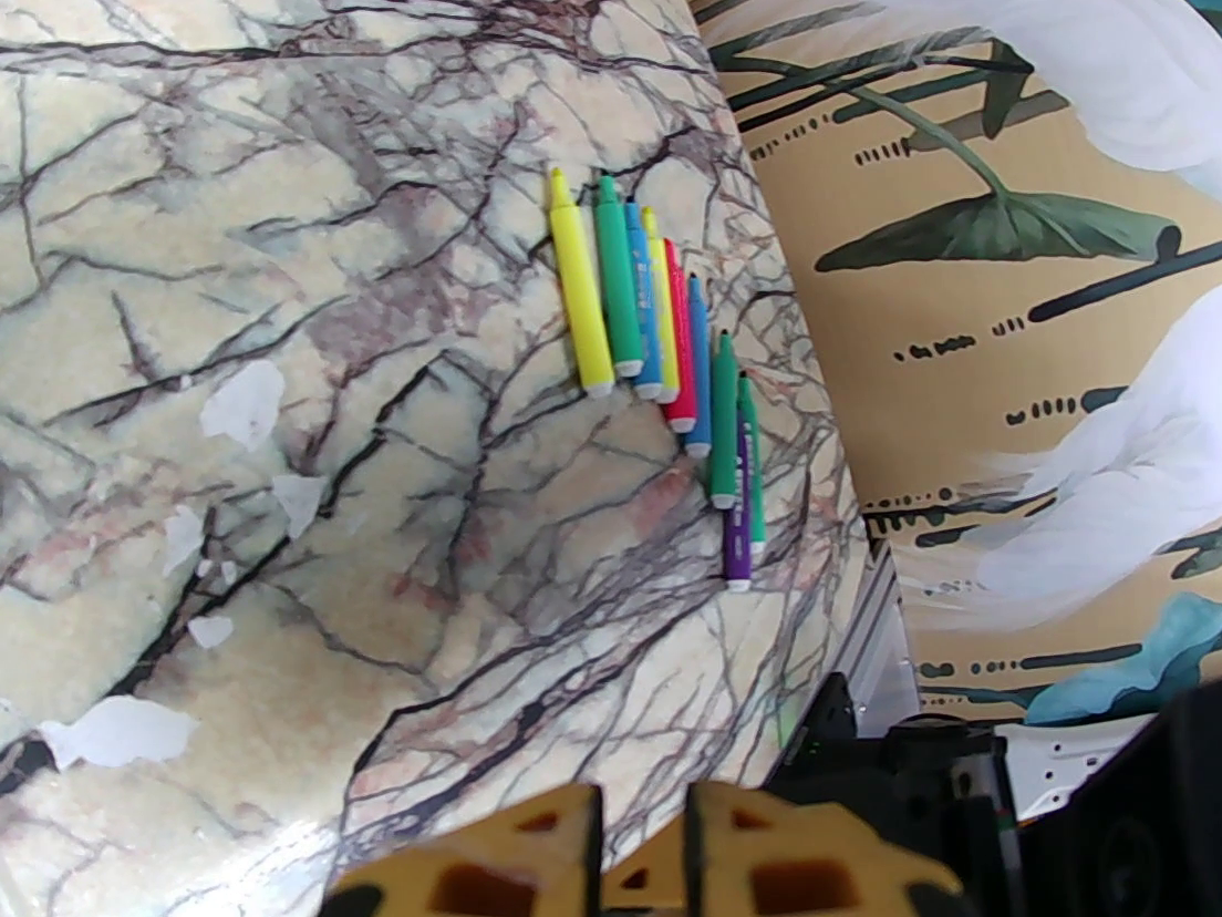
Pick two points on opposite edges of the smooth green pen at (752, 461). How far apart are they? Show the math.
True span ~ 12.3 cm
Edge pixels: (745, 373), (760, 555)
Span in pixels = sqrt((760 - 745)**2 + (555 - 373)**2) = 183 px
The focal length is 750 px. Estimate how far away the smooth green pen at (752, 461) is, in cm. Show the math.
Distance from the camera = focal length * true span / span in pixels = 750 * 12.3 / 183 = 50.4 cm
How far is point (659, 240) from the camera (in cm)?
42.8
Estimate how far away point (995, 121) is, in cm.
55.5
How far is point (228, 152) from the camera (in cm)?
21.9
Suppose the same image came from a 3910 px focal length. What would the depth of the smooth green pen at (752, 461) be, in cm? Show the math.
Distance from the camera = focal length * true span / span in pixels = 3910 * 12.3 / 183 = 262.8 cm
